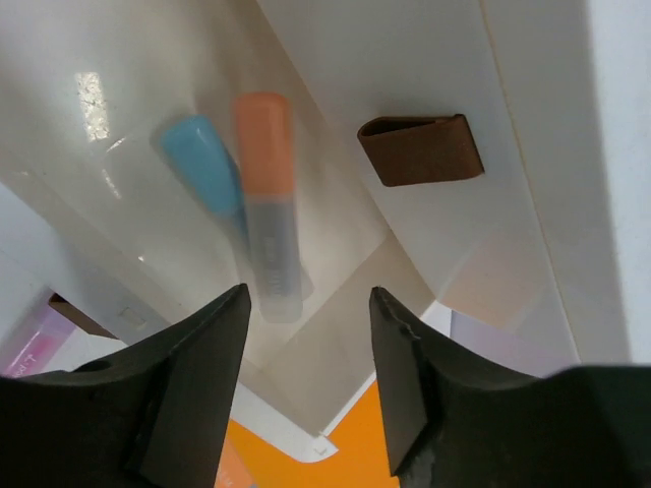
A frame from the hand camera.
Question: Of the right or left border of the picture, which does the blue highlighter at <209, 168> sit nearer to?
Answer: left

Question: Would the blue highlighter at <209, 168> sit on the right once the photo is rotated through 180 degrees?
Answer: yes

